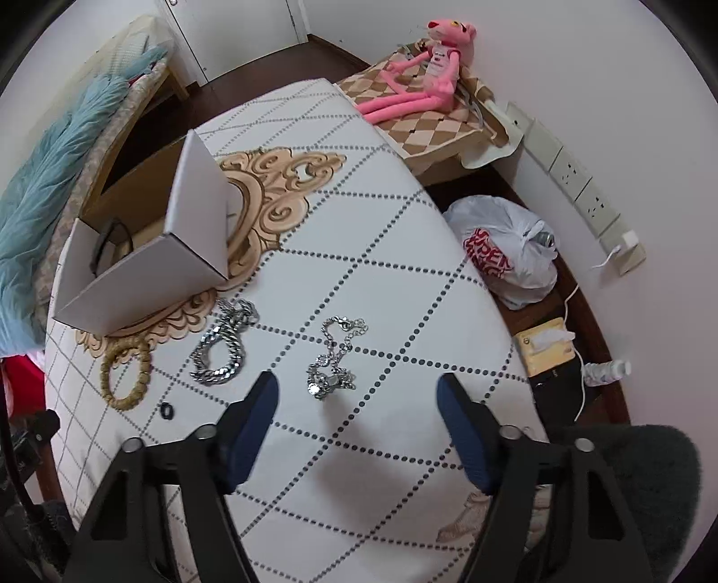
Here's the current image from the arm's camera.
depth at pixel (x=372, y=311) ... 17.3cm.
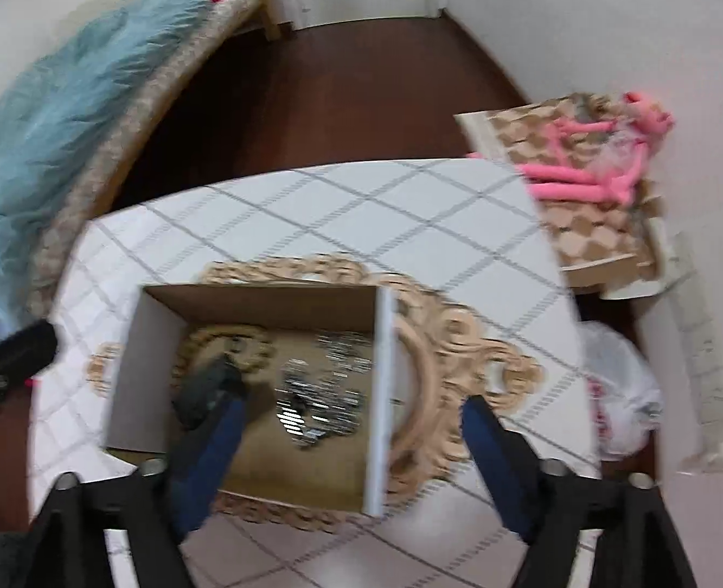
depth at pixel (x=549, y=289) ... 24.8cm.
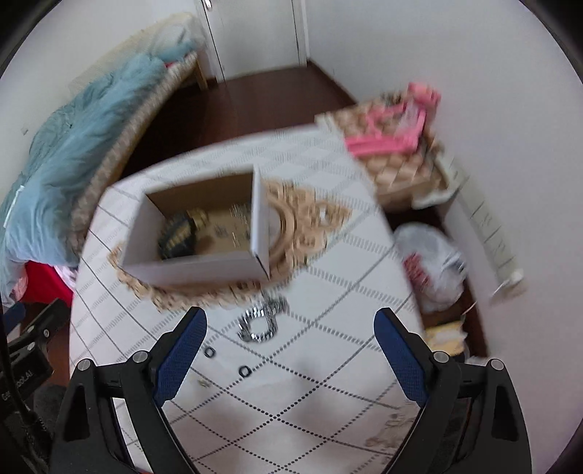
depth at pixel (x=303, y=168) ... 35.3cm.
